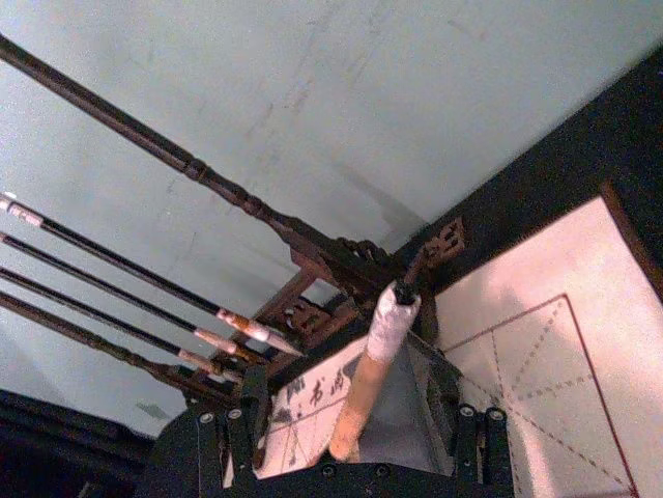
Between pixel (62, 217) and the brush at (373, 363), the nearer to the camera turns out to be the brush at (373, 363).
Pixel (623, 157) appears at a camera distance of 0.244 meters.
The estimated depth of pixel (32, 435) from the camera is 0.842 meters.
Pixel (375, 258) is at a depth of 0.311 meters.
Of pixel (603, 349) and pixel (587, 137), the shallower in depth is pixel (603, 349).
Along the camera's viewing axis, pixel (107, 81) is 0.333 meters out.
